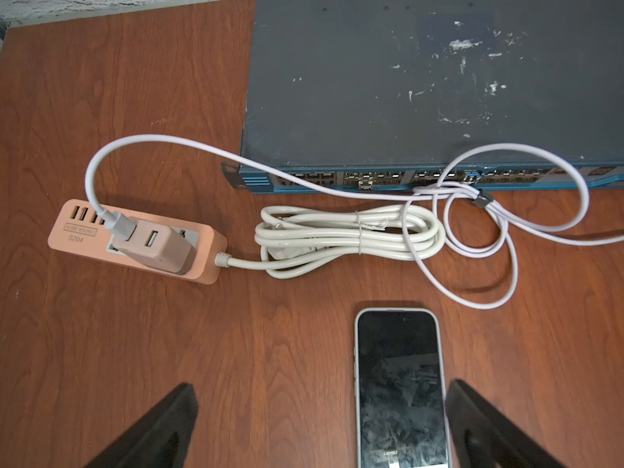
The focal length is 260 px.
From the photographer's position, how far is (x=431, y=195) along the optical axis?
0.817 ft

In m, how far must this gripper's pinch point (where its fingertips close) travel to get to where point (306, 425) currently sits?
0.164

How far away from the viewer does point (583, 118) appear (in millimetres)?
237

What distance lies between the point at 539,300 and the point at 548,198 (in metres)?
0.102

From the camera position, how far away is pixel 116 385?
0.246 m

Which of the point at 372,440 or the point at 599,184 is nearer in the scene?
the point at 372,440

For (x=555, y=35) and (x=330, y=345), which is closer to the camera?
(x=330, y=345)

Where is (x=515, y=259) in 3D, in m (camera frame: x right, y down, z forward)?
(0.196, 0.024, 0.243)

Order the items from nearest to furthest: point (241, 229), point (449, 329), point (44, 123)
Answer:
point (449, 329) < point (241, 229) < point (44, 123)

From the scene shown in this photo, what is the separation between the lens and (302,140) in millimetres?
254

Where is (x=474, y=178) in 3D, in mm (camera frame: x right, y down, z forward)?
(157, -49, 248)

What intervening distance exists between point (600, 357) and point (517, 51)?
284mm

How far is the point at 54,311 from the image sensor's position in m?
0.272

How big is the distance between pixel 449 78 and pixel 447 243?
0.156m

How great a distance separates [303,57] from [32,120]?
34.5 centimetres

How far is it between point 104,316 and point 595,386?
454 millimetres

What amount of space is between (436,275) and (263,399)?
192 millimetres

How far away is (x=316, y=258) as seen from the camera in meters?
0.245

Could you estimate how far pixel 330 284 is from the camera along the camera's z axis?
25.5 centimetres

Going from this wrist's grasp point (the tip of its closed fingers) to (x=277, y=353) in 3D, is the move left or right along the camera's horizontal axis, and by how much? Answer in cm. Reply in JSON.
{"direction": "left", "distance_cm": 3.5}

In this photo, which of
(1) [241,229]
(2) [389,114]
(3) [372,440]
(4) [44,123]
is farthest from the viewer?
(4) [44,123]

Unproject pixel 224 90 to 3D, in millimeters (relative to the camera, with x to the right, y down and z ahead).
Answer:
(-108, -165, 334)

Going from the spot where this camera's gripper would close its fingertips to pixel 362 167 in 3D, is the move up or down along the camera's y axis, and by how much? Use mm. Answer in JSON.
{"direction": "up", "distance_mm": 110}

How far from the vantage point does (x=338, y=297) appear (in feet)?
0.824

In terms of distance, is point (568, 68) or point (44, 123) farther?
point (44, 123)

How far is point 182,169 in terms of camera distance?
1.006 feet

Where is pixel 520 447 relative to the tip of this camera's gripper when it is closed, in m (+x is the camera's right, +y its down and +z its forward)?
(0.047, -0.004, -0.033)
